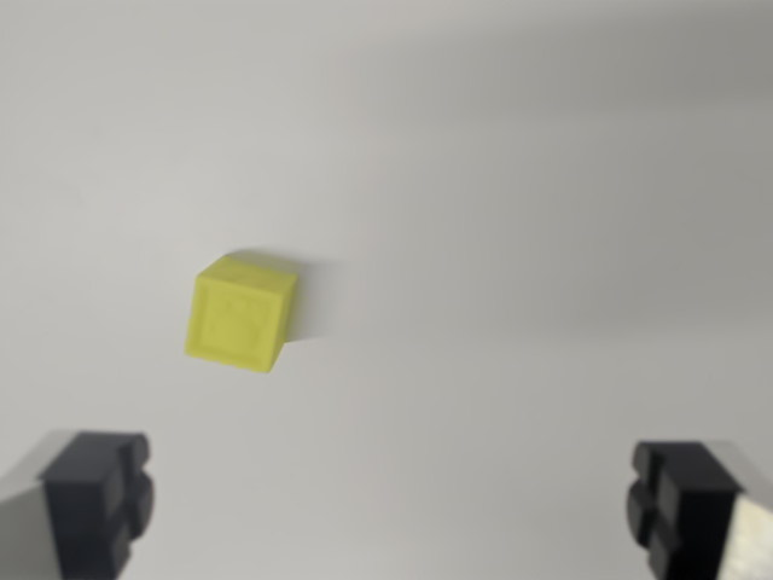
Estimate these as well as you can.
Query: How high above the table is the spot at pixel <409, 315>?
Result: Approx. 0 millimeters.
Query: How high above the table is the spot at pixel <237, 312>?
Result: Approx. 50 millimeters.
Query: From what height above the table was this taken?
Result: Approx. 408 millimeters.
